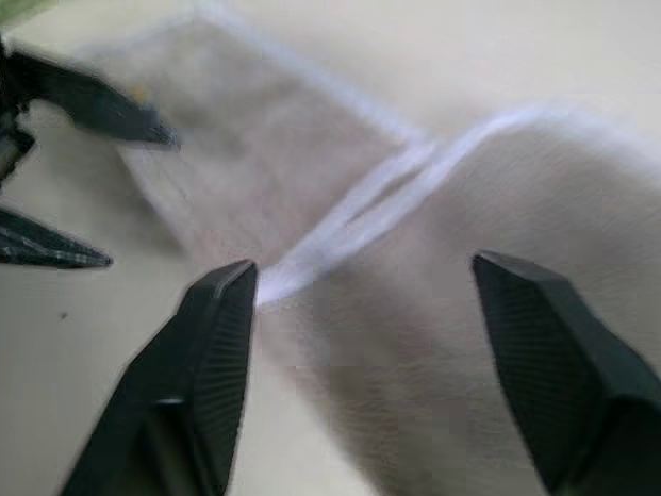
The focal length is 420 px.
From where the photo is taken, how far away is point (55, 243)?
0.162 m

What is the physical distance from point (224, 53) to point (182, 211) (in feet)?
0.421

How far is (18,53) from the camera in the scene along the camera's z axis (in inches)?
6.84

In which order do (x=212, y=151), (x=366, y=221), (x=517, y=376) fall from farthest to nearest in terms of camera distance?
1. (x=212, y=151)
2. (x=366, y=221)
3. (x=517, y=376)

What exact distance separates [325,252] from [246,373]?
89mm

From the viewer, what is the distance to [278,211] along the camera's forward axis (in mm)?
187

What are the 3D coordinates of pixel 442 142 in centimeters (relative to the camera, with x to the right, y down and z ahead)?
(5.0, -4.7, 18.8)

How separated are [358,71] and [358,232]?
0.109 metres

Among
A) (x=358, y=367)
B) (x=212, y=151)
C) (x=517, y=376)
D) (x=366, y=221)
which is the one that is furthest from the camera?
(x=212, y=151)

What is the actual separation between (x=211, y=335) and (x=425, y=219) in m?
0.117

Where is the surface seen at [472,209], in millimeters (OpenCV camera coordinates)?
(55, -15, 164)

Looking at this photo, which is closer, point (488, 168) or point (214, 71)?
point (488, 168)

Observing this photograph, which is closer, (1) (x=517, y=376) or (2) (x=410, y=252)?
(1) (x=517, y=376)

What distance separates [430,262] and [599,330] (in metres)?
0.089

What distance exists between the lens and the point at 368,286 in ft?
0.511

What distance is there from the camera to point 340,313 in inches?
6.00

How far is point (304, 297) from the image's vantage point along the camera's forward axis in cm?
15.9

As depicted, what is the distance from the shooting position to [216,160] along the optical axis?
0.703 ft

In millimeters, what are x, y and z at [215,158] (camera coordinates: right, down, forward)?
(-59, -46, 215)

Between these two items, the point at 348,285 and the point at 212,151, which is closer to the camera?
the point at 348,285

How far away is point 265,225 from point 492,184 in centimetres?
9.6

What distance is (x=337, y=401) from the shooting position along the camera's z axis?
13.3 cm

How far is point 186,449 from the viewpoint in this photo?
62mm
